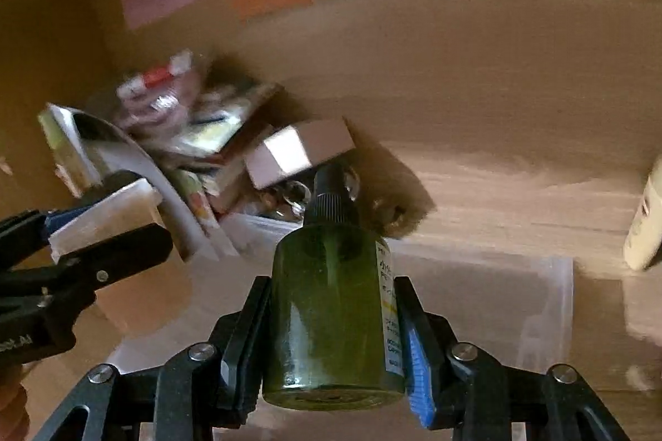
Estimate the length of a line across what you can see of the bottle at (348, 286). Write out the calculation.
Actual size ≈ 3.6 cm
Edge pixels: (271, 286), (393, 286)
Size in the image = 393 − 271 = 122 px
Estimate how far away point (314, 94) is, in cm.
31.0
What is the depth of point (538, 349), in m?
0.18
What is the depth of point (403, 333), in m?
0.09
